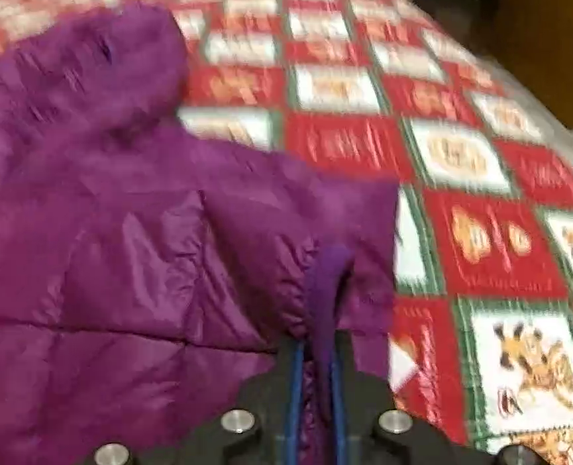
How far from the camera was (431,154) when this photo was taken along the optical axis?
286 mm

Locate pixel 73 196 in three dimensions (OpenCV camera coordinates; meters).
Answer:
(-0.123, -0.021, 0.210)

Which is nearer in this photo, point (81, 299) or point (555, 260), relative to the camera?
point (81, 299)

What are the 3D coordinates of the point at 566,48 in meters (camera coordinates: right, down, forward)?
(1.410, -0.963, 1.552)

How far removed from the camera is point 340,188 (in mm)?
208

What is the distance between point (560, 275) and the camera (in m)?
0.21

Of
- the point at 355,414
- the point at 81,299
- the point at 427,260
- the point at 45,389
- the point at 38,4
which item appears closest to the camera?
the point at 355,414

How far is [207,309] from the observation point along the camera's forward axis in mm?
162

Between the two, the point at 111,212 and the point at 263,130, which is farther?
the point at 263,130

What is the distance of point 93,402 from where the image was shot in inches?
5.33

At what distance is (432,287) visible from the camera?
0.662ft

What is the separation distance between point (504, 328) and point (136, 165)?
0.746 feet

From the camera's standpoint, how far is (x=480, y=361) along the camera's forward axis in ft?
0.56

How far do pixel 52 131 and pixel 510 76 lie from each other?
2.49 meters

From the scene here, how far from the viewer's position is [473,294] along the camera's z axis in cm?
20.0

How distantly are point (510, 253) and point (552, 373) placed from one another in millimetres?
83

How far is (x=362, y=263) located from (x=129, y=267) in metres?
0.10

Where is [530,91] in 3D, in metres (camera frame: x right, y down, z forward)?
(1.375, -0.817, 1.909)

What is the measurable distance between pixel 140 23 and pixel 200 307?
12.67 inches

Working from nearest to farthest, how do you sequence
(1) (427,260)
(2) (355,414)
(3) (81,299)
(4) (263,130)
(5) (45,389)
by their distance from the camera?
(2) (355,414)
(5) (45,389)
(3) (81,299)
(1) (427,260)
(4) (263,130)

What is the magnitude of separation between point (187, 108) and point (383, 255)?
209 millimetres

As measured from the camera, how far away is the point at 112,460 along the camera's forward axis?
0.212 feet

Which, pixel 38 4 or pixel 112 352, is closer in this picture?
pixel 112 352
